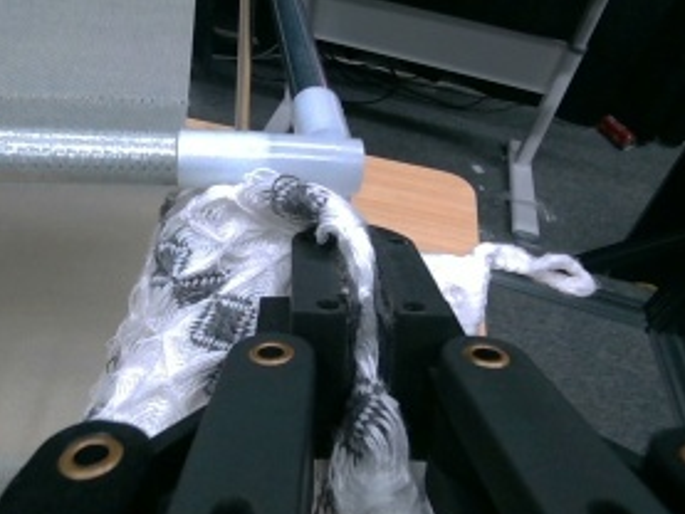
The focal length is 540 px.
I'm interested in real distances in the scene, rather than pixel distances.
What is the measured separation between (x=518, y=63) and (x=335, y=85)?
0.62 meters

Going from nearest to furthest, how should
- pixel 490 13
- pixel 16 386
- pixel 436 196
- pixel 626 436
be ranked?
pixel 16 386
pixel 436 196
pixel 626 436
pixel 490 13

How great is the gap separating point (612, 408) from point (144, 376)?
1.21 meters

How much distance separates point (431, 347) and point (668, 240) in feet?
4.16

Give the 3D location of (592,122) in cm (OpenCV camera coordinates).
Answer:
(87.9, -47.8, 195.9)

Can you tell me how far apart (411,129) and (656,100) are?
0.85 m

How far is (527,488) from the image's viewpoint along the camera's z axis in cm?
5.3

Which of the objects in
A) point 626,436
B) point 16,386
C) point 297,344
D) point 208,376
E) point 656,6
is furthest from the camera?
point 656,6

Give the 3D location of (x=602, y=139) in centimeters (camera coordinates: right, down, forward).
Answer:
(89.3, -40.7, 191.7)

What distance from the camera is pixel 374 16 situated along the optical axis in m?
1.50

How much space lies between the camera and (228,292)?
10.9cm

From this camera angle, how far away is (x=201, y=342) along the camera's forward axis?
0.10 metres

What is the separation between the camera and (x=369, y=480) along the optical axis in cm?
7.8

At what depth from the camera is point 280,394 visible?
0.214 feet

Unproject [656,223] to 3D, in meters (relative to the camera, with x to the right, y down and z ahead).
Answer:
(0.658, -0.071, 1.177)

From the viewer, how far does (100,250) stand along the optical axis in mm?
328

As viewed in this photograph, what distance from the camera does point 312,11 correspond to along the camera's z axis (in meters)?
1.52

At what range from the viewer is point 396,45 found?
1552mm

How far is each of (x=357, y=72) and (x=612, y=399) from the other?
4.474 ft

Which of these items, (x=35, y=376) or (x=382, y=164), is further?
(x=382, y=164)

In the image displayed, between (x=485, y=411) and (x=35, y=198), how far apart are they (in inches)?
14.53

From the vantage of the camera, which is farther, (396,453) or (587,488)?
(396,453)
